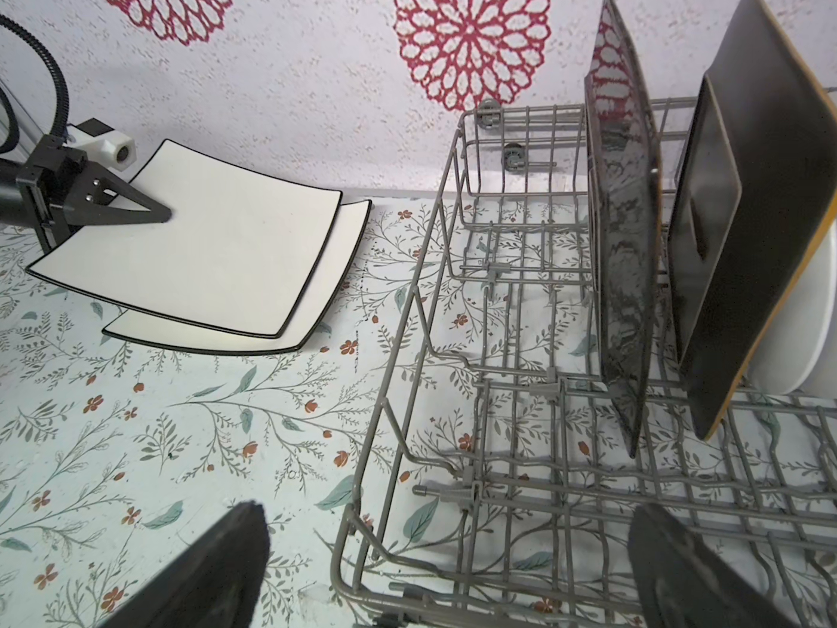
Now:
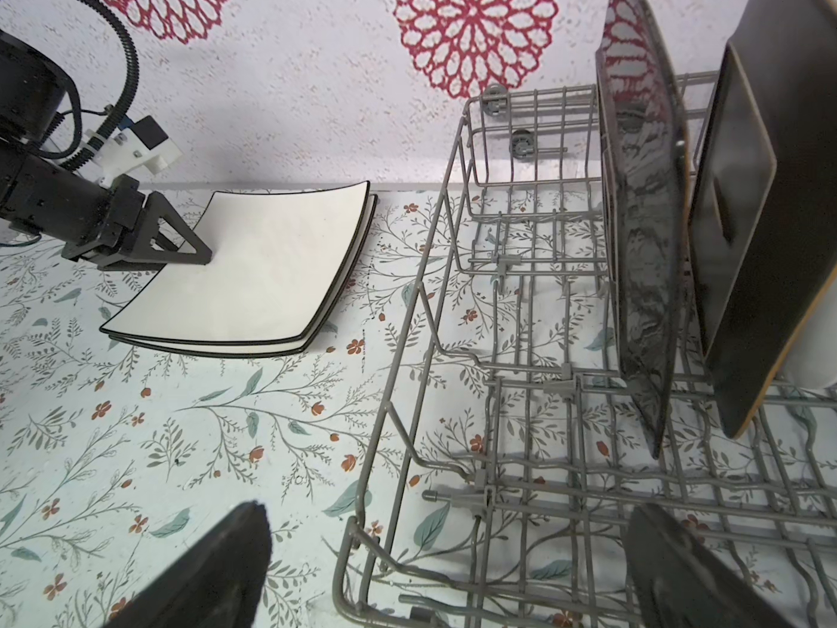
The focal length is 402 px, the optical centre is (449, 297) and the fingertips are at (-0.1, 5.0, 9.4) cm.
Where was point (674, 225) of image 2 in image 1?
[649, 240]
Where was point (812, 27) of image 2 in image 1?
[775, 68]
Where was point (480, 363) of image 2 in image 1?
[470, 365]
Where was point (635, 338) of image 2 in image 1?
[616, 345]
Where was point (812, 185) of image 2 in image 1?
[771, 209]
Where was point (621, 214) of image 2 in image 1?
[603, 228]
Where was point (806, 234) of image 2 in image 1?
[766, 253]
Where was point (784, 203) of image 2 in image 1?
[748, 223]
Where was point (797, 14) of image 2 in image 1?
[763, 55]
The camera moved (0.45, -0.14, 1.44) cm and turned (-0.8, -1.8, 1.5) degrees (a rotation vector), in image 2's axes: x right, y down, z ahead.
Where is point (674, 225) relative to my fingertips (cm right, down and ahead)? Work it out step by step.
Match in image 1: (649, 240)
Lens distortion: small
With the camera's turn undone = (649, 240) rotated by (0.8, 1.8, -1.5) degrees = (664, 228)
Parallax in x = 664 − 674 = -10 px
Pixels from centre = 664 − 449 = 215 px
Depth = (focal length × move right − pixels from centre × move ahead) / parallax = (402 × 0.45 − 215 × 1.44) / (-10) = (180.9 − 309.6) / (-10) = -128.7 / (-10) = 12.9 cm
Right of the camera = (x − centre x) × depth / focal length = (674 − 449) × 12.9 / 402 = 7.2 cm
Down from the camera = (y − centre y) × depth / focal length = (225 − 297) × 12.9 / 402 = -2.3 cm
Offset = (right, down, depth) − fingertips = (7.2, -2.3, 12.9) − (-0.1, 5.0, 9.4) = (7.3, -7.3, 3.5) cm
Between the fingers? no
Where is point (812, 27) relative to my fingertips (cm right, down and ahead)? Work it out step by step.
Match in image 1: (775, 68)
Lens distortion: small
With the camera's turn undone = (775, 68) rotated by (0.8, 1.8, -1.5) degrees = (793, 45)
Parallax in x = 793 − 812 = -19 px
Pixels from centre = 793 − 449 = 344 px
Depth = (focal length × move right − pixels from centre × move ahead) / parallax = (402 × 0.45 − 344 × 1.44) / (-19) = (180.9 − 495.36) / (-19) = -314.46 / (-19) = 16.6 cm
Right of the camera ≈ 15.1 cm
Down from the camera ≈ -10.5 cm
Offset = (right, down, depth) − fingertips = (15.1, -10.5, 16.6) − (-0.1, 5.0, 9.4) = (15.2, -15.5, 7.2) cm
Between the fingers? no
